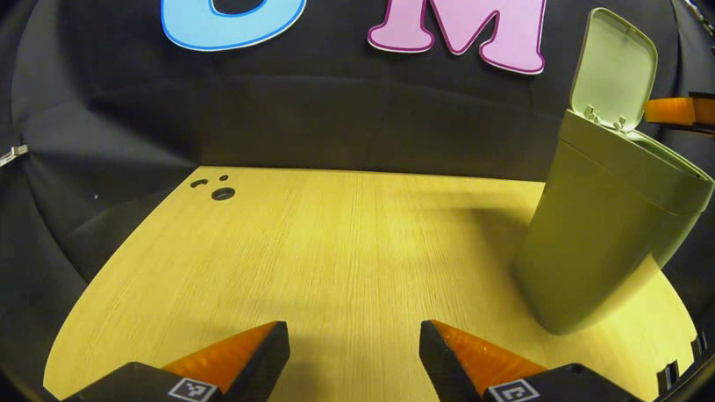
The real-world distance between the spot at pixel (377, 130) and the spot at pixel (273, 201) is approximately 269 mm.
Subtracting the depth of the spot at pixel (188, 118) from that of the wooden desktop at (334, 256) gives -70 mm.
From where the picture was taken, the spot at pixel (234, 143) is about 566 mm away.
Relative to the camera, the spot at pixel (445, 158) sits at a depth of 603 mm.
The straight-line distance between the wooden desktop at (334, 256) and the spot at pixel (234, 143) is 365 mm.
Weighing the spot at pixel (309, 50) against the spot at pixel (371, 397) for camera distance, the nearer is the spot at pixel (371, 397).
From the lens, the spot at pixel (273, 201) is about 551 mm away.
